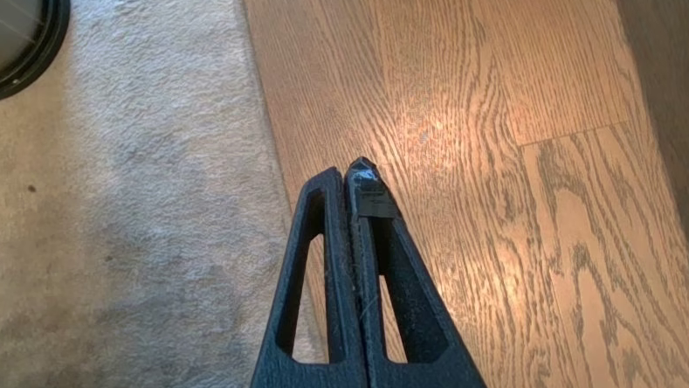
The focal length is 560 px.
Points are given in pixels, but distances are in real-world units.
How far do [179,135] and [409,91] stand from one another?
273 millimetres

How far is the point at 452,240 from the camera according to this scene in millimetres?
648

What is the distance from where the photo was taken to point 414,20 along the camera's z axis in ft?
2.182

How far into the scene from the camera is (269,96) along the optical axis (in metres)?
0.653

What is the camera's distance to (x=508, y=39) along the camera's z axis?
2.183 feet

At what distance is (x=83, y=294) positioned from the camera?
24.69 inches

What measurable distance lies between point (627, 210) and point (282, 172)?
0.394m

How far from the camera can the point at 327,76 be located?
2.157 feet

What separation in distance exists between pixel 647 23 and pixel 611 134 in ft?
0.441

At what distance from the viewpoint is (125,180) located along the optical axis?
25.17 inches

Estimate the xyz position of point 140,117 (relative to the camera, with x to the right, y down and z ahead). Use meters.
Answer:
(-0.244, -0.090, 0.645)

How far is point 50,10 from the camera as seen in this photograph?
629 millimetres

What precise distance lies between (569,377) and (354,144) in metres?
0.358

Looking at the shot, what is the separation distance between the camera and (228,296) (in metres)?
0.632

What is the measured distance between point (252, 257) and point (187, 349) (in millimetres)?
130

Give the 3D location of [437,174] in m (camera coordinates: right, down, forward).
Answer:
(0.103, -0.022, 0.653)

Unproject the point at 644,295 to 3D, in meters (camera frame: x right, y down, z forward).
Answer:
(0.334, 0.115, 0.652)

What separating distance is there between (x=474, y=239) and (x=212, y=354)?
0.327 metres
